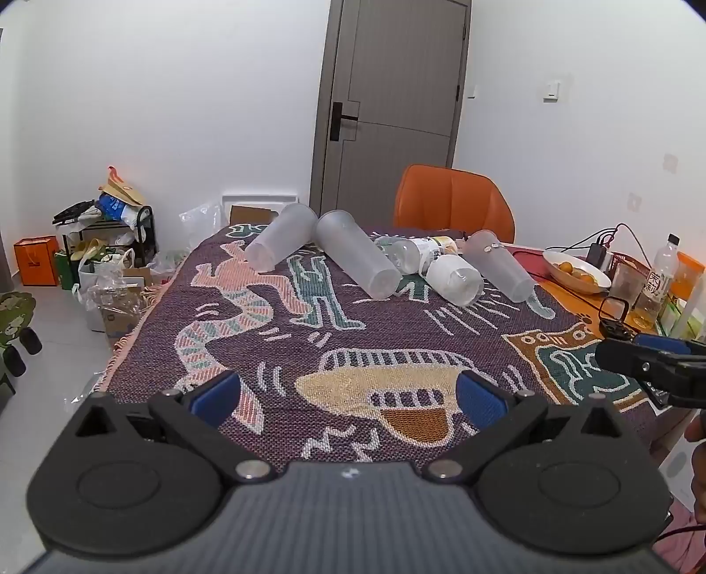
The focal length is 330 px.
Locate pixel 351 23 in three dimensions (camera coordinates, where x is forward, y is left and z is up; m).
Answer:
(1.419, -0.010, 1.563)

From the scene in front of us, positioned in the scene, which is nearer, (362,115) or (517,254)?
(517,254)

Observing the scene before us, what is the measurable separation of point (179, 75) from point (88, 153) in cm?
75.9

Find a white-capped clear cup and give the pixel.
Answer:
(455, 278)

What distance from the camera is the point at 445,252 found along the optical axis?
57.5 cm

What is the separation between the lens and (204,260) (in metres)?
0.543

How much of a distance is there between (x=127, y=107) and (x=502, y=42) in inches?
85.05

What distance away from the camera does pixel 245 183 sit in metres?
1.794

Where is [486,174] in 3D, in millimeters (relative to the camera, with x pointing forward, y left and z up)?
(1598, -743, 655)

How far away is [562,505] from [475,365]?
0.353 m

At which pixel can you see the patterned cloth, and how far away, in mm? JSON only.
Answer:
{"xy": [309, 336], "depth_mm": 392}

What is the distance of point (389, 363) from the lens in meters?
0.364

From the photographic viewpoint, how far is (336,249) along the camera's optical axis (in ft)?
1.803

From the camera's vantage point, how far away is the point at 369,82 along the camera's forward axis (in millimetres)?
1626

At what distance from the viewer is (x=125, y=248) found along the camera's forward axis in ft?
5.052

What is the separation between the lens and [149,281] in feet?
4.256

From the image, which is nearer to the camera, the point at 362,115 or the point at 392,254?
the point at 392,254

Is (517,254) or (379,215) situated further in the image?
(379,215)

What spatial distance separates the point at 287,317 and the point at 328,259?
0.195m

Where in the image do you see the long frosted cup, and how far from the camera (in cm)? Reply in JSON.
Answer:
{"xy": [355, 254], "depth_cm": 51.1}

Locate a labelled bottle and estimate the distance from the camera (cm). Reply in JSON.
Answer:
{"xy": [413, 252], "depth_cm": 54.7}
